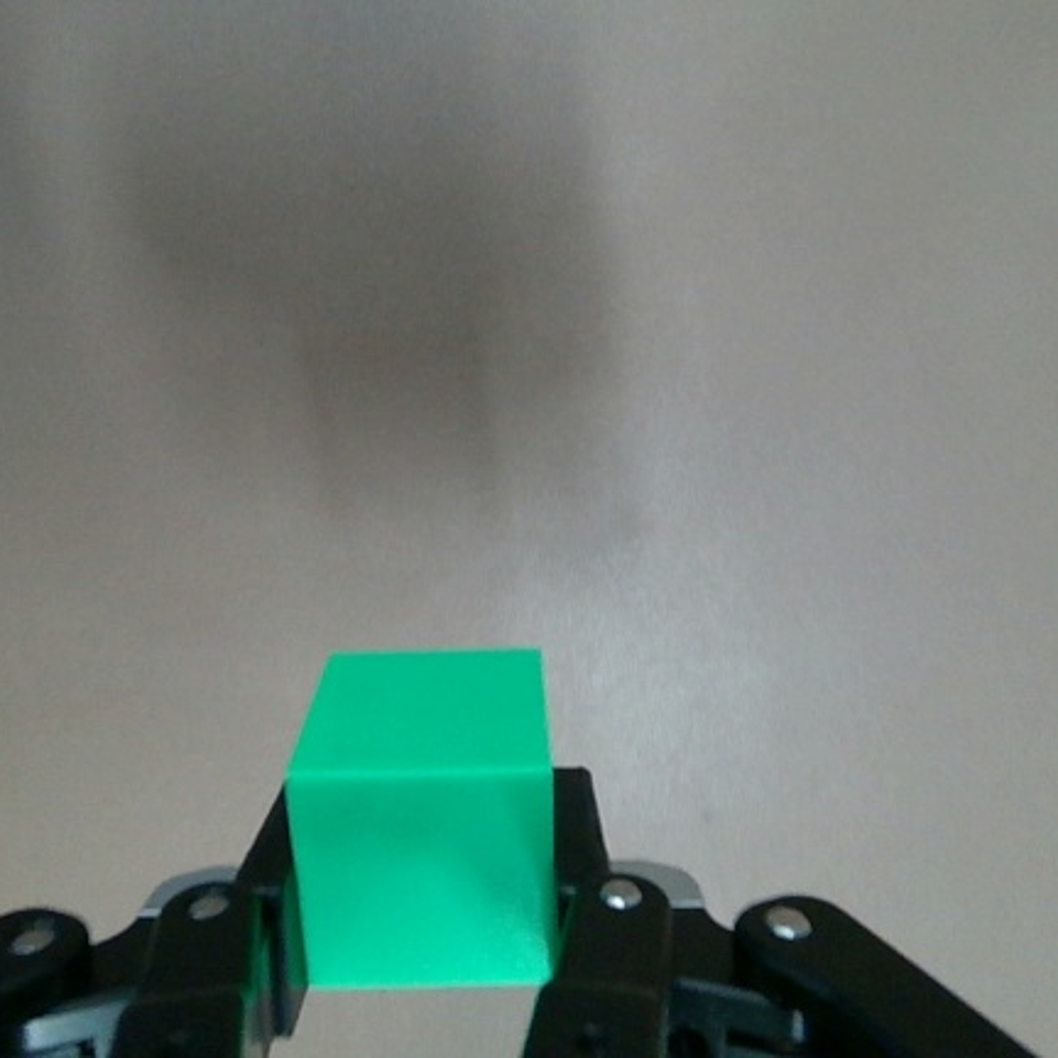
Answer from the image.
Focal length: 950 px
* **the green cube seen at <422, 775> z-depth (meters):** 0.121
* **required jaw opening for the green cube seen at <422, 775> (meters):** 0.034
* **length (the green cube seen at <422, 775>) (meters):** 0.048
